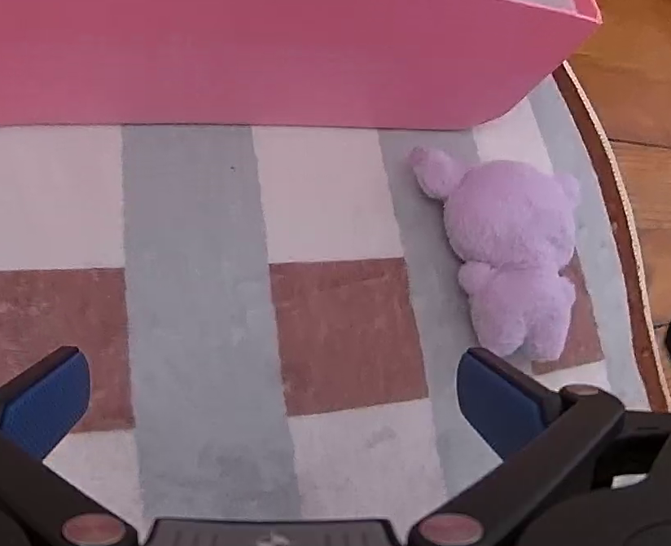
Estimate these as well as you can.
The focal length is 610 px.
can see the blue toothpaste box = False
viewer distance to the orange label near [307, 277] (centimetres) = Orange label not found
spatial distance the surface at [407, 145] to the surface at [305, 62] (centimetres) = 10
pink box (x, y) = [246, 50]
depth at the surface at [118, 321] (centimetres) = 24
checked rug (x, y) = [182, 215]
